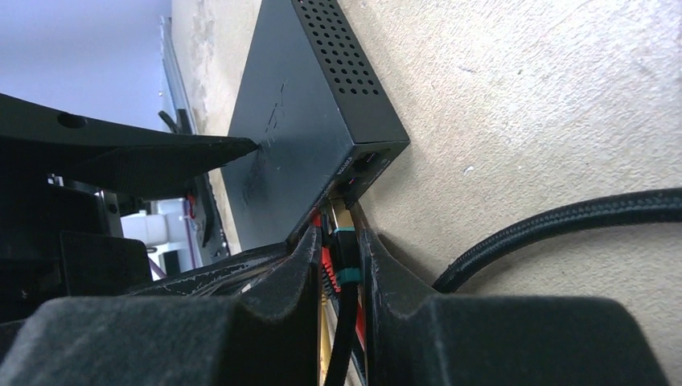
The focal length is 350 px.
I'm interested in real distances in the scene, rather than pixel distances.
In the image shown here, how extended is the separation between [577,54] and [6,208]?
0.628 ft

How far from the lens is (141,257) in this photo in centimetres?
18.5

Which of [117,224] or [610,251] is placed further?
[117,224]

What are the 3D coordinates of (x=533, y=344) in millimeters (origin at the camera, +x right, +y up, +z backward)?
(17, -13, -31)

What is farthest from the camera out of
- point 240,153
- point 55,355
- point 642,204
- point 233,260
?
point 240,153

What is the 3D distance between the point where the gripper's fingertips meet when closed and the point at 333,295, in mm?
23

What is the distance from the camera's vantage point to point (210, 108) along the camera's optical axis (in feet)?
1.24

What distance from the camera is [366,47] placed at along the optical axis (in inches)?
5.54

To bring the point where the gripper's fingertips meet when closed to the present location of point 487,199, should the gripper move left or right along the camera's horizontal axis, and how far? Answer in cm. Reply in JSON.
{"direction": "right", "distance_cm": 4.3}

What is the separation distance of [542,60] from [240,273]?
138mm

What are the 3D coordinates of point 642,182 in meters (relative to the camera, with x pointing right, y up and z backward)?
(0.061, 0.003, -0.071)

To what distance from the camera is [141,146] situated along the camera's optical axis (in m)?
0.15

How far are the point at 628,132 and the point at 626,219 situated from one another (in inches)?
0.72

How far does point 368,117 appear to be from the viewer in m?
0.12

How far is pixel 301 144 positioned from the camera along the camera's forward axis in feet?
0.47

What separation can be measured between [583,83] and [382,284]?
0.07 m

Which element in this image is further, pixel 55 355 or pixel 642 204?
pixel 642 204

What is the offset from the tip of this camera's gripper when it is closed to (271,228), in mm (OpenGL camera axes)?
(-38, 10, -36)

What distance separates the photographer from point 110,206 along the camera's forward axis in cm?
18.9

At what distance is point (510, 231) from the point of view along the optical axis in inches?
3.56

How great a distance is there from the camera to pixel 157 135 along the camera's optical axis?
15.8 cm

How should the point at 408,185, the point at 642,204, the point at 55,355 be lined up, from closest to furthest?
1. the point at 55,355
2. the point at 642,204
3. the point at 408,185

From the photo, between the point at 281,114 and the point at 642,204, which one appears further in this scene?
the point at 281,114

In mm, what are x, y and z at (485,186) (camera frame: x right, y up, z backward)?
(40, 3, -102)

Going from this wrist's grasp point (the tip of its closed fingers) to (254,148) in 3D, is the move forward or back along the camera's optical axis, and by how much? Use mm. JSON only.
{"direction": "forward", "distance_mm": 41}

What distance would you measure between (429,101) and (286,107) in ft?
0.21

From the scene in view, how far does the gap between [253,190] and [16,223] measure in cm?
10.1
